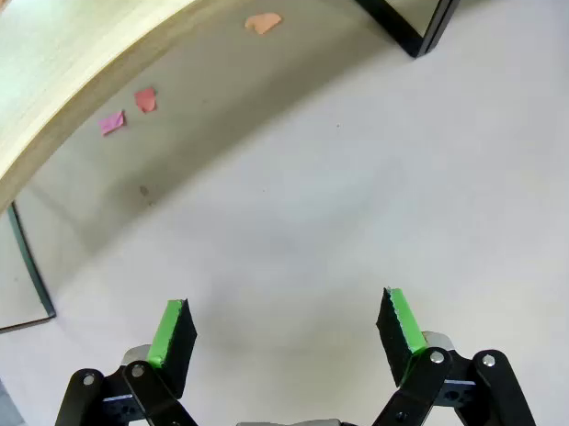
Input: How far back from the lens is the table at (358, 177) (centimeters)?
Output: 23.4 cm
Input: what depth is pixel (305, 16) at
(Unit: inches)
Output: 9.8 in
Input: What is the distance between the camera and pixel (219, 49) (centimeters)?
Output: 25.4 cm
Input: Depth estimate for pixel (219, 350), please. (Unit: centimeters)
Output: 23.4 cm
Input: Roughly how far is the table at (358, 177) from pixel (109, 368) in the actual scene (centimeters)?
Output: 26.2 cm
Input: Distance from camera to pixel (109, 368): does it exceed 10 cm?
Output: yes
